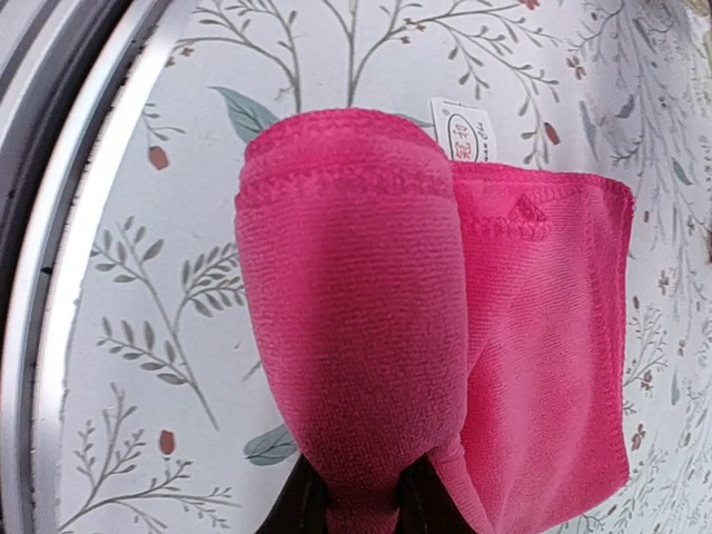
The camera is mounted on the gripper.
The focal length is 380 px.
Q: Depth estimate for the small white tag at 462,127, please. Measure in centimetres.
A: 13.2 cm
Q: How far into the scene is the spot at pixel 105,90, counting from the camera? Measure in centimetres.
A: 11.0 cm
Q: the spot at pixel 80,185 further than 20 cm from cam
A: No
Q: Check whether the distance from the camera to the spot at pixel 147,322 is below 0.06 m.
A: No
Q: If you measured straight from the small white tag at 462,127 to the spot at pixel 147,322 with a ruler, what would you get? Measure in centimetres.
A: 12.6 cm
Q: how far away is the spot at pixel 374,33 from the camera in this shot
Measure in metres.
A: 0.123 m
